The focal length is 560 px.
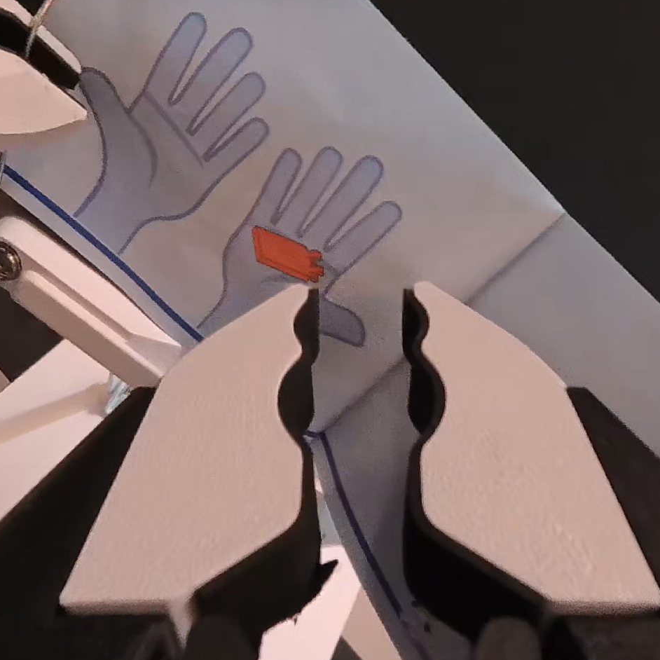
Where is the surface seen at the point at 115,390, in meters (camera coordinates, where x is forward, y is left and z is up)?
(0.321, 0.117, -0.033)

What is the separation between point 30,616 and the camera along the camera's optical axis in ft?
0.209

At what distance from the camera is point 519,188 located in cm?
13.4

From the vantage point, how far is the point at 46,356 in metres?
0.326

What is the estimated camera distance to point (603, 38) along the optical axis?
12.3cm

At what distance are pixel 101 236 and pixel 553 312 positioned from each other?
123 mm

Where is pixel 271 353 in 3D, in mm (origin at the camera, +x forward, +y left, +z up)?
(104, 10, -4)

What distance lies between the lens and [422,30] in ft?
0.436

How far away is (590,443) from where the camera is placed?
81mm

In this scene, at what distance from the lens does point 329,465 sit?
0.511 ft

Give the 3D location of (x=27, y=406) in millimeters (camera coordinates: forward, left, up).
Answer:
(310, 158, -40)

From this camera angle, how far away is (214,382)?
0.097m

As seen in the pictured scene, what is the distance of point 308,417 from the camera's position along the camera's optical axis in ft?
0.353
